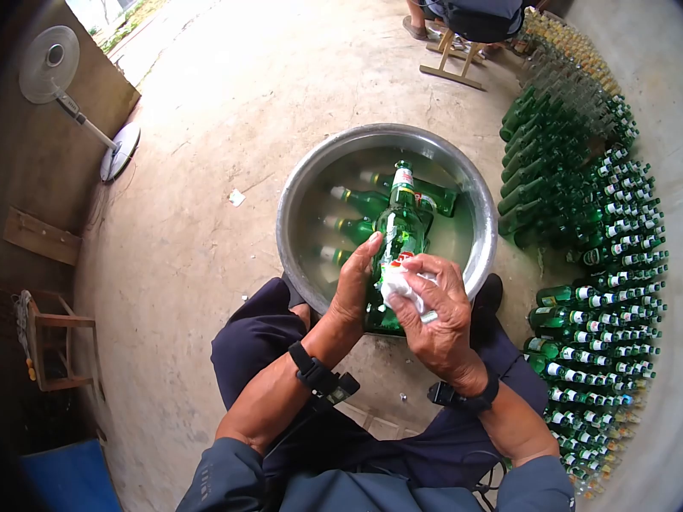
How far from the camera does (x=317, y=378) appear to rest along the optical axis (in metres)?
0.307

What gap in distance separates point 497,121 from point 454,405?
3.668 feet

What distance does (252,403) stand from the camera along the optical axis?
279 millimetres

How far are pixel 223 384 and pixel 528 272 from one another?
37.35 inches

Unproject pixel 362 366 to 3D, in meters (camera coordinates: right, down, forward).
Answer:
(0.058, 0.339, 0.754)

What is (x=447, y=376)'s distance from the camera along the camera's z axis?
0.255 m

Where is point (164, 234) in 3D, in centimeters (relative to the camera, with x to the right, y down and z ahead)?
(-73.0, -8.6, 89.9)

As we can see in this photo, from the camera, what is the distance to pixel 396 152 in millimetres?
619

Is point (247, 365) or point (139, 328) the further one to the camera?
point (139, 328)

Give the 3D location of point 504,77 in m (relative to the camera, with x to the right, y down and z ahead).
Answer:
(0.826, -0.952, 0.937)

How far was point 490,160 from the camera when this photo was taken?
84.3cm

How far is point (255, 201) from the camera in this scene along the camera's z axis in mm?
893

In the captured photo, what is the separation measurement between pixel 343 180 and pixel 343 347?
1.360ft

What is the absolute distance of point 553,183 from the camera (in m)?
0.612

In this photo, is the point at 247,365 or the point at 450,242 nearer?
the point at 247,365

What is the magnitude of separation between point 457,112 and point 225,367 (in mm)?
1139

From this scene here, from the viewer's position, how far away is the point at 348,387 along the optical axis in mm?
324

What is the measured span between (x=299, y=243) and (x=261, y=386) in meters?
0.334

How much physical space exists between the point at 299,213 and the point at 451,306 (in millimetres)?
412

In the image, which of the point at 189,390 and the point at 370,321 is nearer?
the point at 370,321

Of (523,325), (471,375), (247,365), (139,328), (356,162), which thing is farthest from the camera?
(139,328)

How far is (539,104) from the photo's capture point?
0.662 metres

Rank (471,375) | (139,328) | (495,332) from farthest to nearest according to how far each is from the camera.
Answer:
(139,328) > (495,332) > (471,375)
